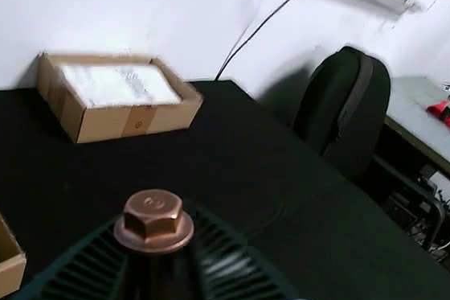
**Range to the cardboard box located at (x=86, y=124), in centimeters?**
About 39.4 centimeters.

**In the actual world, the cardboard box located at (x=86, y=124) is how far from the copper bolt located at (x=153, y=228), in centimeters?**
About 31.8 centimeters.

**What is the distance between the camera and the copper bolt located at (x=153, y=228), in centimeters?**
About 10.0 centimeters.

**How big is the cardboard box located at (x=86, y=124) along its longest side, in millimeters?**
About 201 millimeters.

